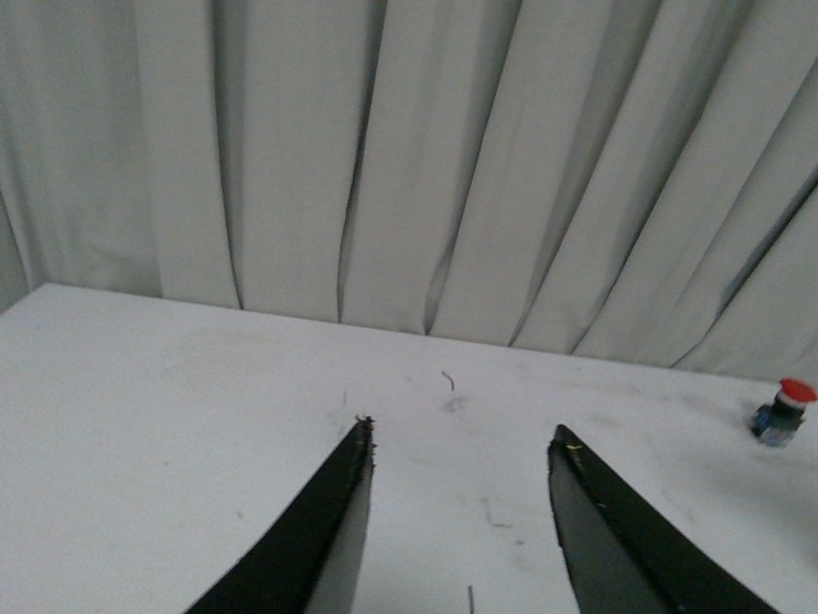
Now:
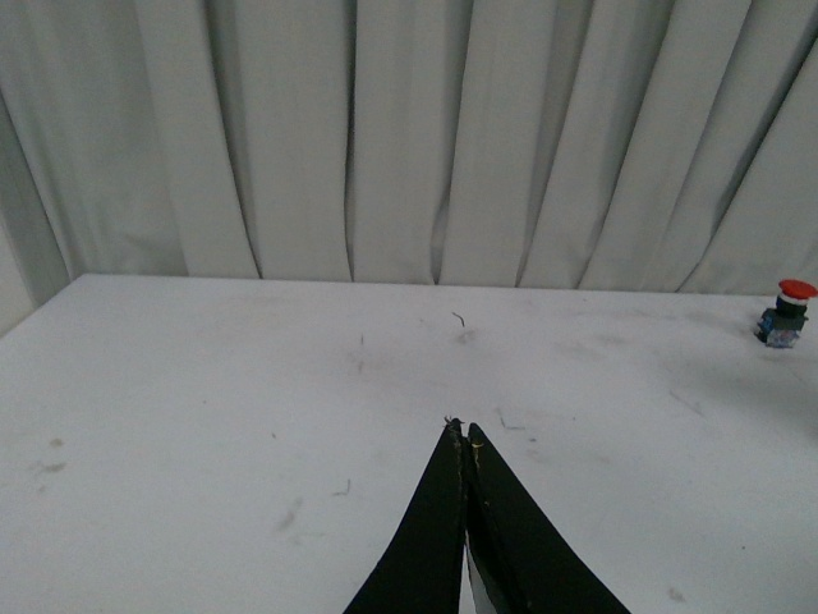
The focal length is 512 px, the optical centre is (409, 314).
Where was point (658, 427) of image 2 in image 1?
hidden
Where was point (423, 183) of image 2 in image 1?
[428, 235]
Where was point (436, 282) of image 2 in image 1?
[427, 332]
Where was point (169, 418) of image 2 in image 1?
[122, 481]
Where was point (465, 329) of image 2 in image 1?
[455, 394]
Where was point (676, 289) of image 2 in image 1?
[671, 365]
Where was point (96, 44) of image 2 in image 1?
[84, 44]
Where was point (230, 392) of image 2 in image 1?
[195, 450]
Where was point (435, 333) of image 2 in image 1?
[422, 395]
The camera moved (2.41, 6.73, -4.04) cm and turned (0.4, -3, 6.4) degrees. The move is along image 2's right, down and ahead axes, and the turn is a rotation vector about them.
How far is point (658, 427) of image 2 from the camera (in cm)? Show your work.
Match in image 1: hidden, so can't triangulate
Depth ≈ 47.9 cm
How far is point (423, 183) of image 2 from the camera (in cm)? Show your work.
Match in image 1: (428, 235)
Lens distortion: small
With the camera's turn undone = (428, 235) rotated by (-0.4, 3, -6.4) degrees = (446, 235)
Disparity in y = 235 - 183 = 52 px
Pixels from centre = 235 - 314 = -79 px
Depth = (focal length · move down - pixels from centre · move ahead) / disparity = (512 · 6.73 - (-79) · (-4.04)) / 52 = (3445.76 - 319.16) / 52 = 3126.6 / 52 = 60.1 cm
